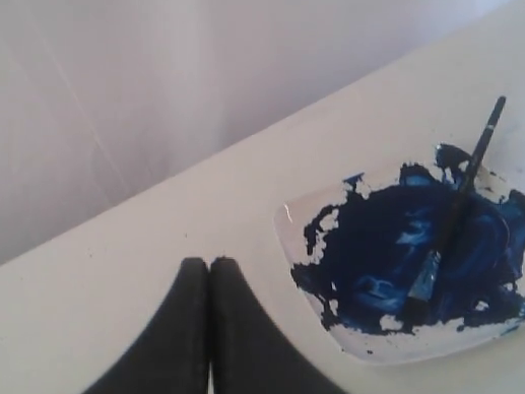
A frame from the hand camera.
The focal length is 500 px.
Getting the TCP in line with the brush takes 7.4 in right and 8.4 in down.
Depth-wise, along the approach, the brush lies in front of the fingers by 10.8 in.
